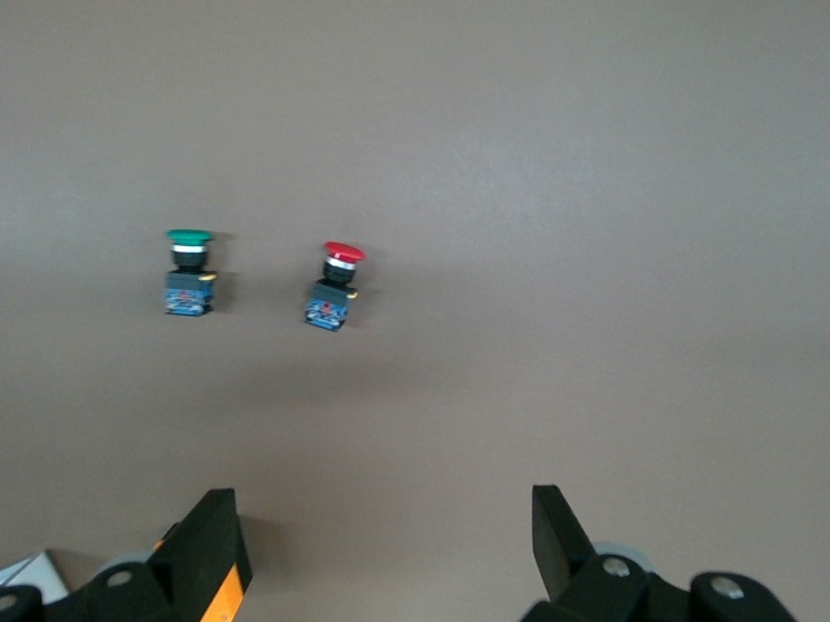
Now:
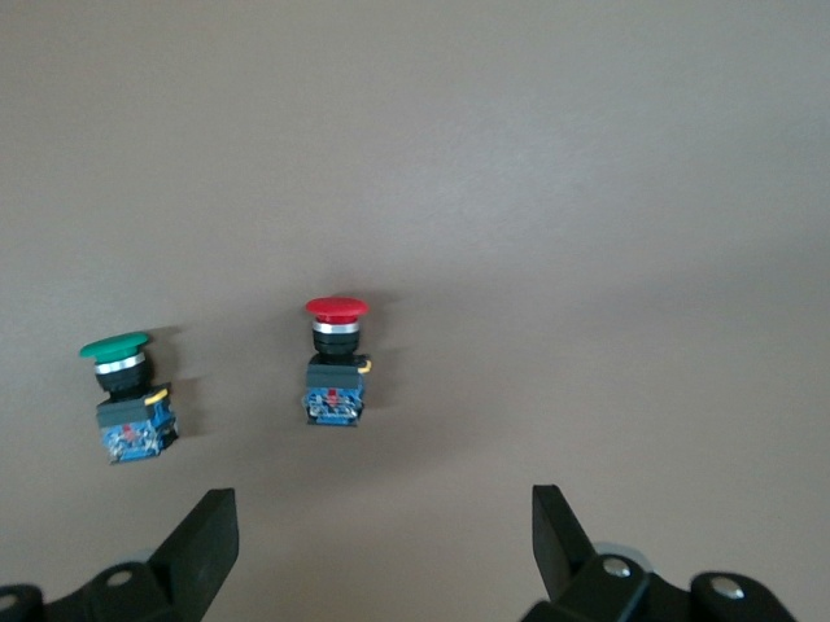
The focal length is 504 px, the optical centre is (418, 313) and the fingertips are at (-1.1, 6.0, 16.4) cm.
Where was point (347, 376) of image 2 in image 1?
[339, 298]
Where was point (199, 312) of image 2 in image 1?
[249, 229]
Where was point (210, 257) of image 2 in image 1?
[267, 193]
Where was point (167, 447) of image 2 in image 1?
[205, 314]
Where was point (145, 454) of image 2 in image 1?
[190, 313]
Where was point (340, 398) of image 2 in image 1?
[330, 310]
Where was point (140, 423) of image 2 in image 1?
[193, 291]
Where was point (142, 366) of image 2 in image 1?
[202, 254]
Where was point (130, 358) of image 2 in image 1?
[197, 246]
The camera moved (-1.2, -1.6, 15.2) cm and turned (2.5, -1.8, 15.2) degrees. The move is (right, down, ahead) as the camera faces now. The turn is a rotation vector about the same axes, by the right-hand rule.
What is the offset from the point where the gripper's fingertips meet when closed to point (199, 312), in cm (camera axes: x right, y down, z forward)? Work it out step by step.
Same point in image 1: (249, 229)
Lens distortion: small
Without the rotation = (249, 229) rotated by (-2.5, 1.8, -15.2) degrees = (254, 296)
Parallax in x = 254 - 199 = 55 px
Pixels from centre = 254 - 418 = -164 px
Depth = (focal length · move right - pixels from centre · move ahead) / parallax = (504 · (-1.2) - (-164) · 15.2) / 55 = (-604.8 - (-2492.8)) / 55 = 1888 / 55 = 34.3 cm
Right of the camera ≈ -15.0 cm
Down from the camera ≈ 0.0 cm
Offset = (right, down, depth) - fingertips = (-15.0, 0.0, 34.3) - (-1.1, 6.0, 16.4) = (-13.9, -6.0, 17.9) cm
Between the fingers? no
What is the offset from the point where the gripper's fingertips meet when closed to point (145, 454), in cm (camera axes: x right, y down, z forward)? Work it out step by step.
Same point in image 1: (190, 313)
Lens distortion: small
Without the rotation = (190, 313) rotated by (-2.5, 1.8, -15.2) degrees = (219, 392)
Parallax in x = 219 - 145 = 74 px
Pixels from centre = 219 - 418 = -199 px
Depth = (focal length · move right - pixels from centre · move ahead) / parallax = (504 · (-1.2) - (-199) · 15.2) / 74 = (-604.8 - (-3024.8)) / 74 = 2420 / 74 = 32.7 cm
Right of the camera ≈ -17.9 cm
Down from the camera ≈ 9.3 cm
Offset = (right, down, depth) - fingertips = (-17.9, 9.3, 32.7) - (-1.1, 6.0, 16.4) = (-16.8, 3.3, 16.3) cm
Between the fingers? no
